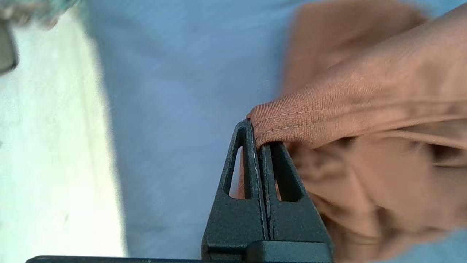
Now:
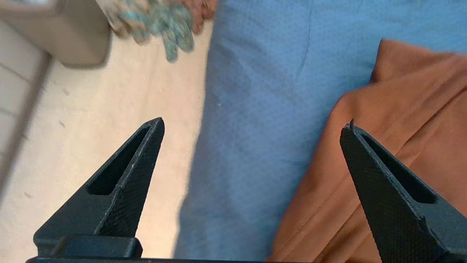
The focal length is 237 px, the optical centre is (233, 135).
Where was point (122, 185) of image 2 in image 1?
on the gripper
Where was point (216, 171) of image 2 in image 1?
[135, 184]
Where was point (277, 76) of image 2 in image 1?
[166, 55]
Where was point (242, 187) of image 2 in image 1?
[167, 193]
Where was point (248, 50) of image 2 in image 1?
[122, 31]
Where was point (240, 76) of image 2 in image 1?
[123, 68]
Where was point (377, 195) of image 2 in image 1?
on the gripper
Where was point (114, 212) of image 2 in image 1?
on the gripper
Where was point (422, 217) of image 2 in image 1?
on the gripper
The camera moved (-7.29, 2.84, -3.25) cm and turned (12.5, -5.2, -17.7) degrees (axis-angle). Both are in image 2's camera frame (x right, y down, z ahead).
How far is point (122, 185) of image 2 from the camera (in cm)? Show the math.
Match in image 1: it moves with the camera, so can't triangulate
Depth ≈ 7.9 cm
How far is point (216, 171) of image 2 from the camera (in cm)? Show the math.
Match in image 1: (135, 184)
Lens distortion: small
Without the rotation = (135, 184) rotated by (-12.5, 5.2, 17.7) degrees = (136, 207)
Shift in x = 136 - 216 = -80 px
Pixels from centre = 136 - 233 = -97 px
Depth = (focal length * move right - pixels from centre * move ahead) / shift = (237 * (-7.29) - (-97) * (-3.25)) / (-80) = (-1727.73 - 315.25) / (-80) = -2042.98 / (-80) = 25.5 cm
